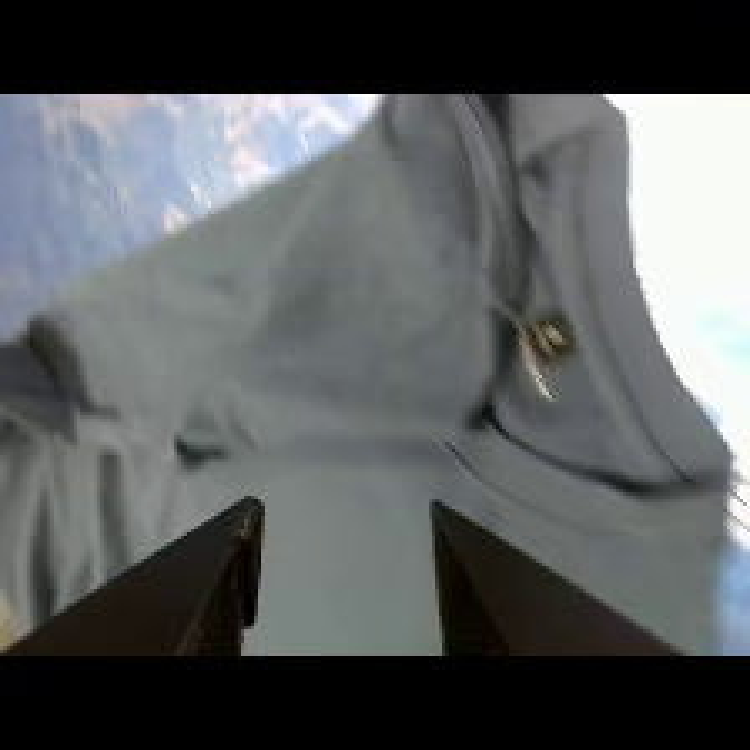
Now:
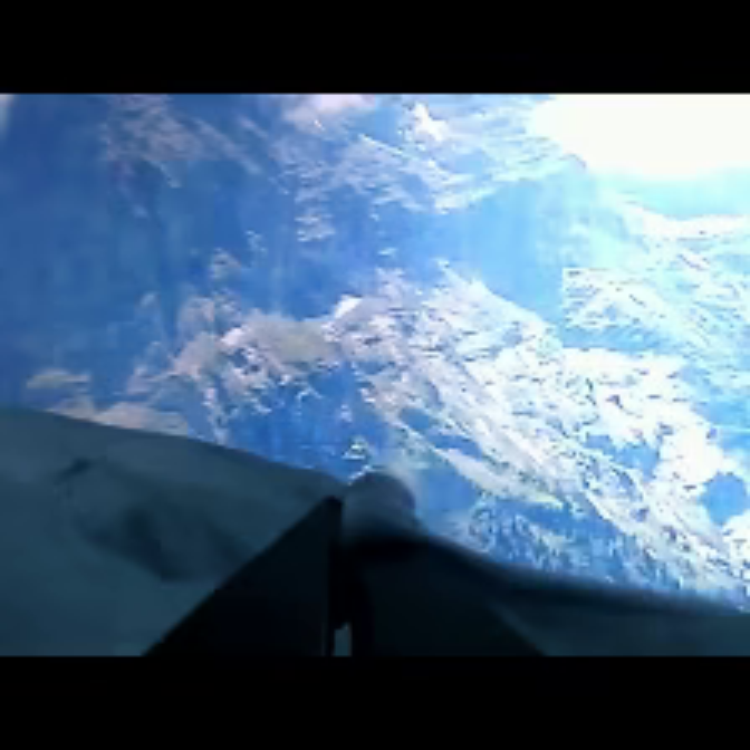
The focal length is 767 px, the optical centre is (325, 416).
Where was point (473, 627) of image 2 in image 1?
on the gripper
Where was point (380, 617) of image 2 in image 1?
on the gripper
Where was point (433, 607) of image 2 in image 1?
on the gripper
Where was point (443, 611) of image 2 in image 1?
on the gripper
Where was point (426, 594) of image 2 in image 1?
on the gripper
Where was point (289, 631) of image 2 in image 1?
on the gripper
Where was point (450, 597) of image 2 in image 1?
on the gripper
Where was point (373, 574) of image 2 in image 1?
on the gripper
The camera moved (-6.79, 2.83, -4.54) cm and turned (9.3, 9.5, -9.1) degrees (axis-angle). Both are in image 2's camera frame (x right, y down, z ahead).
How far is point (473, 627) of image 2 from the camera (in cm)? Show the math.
Match in image 1: it moves with the camera, so can't triangulate
Depth ≈ 12.7 cm
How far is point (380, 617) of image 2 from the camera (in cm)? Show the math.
Match in image 1: it moves with the camera, so can't triangulate
Depth ≈ 13.3 cm
